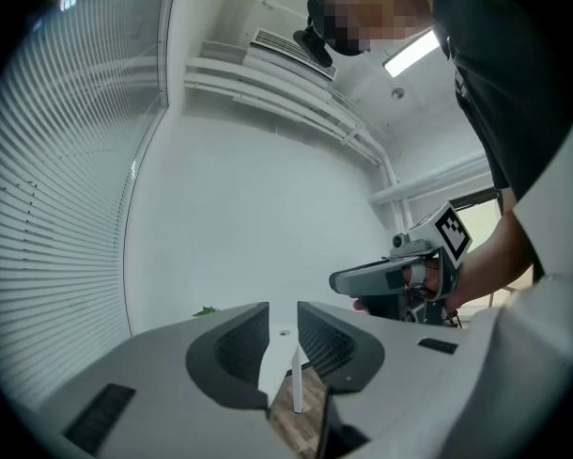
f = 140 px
depth of pixel (209, 235) = 40.0 inches.
greater camera distance (pixel (181, 117), pixel (401, 149)) = Pixel (401, 149).
distant one of pixel (206, 208), pixel (320, 187) = Pixel (320, 187).
pixel (290, 278) range from camera = 49.2 inches.
depth at pixel (217, 202) = 43.5 inches.
